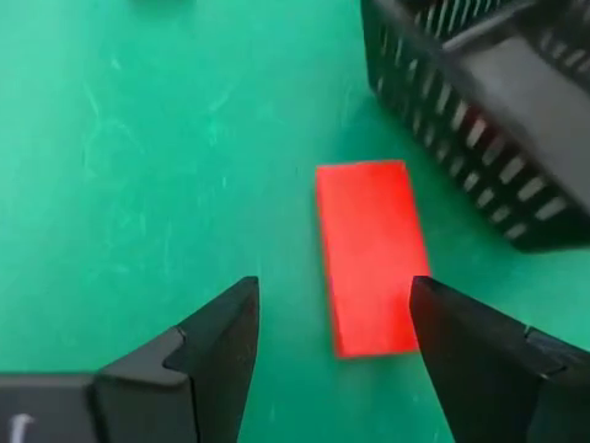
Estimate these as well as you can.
the flat red bar at (369,256) observed depth: 12 centimeters
more distant of pixel (556,314) / the black tray at (541,123): the black tray at (541,123)
pixel (262,111) observed depth: 16 centimeters
